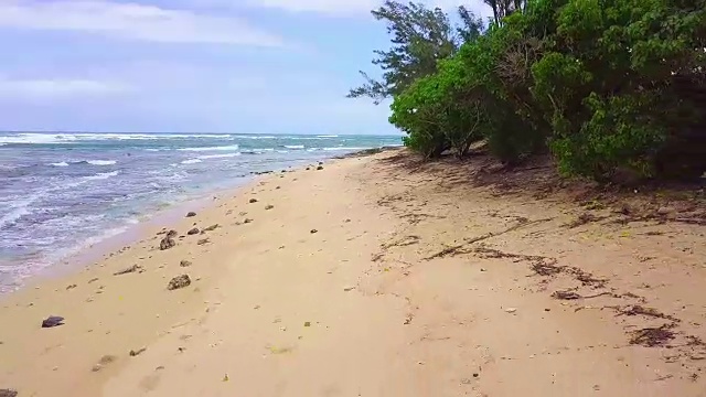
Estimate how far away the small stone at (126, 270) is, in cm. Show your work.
Endpoints: (114, 275), (138, 264)
Real span: about 33.0 cm
Span in the image = sqrt((138 - 114)^2 + (275 - 264)^2) = 26 px
Focal length: about 600 px
Depth = focal length * real span / span in the image = 600 * 33.0 / 26 = 761.5 cm
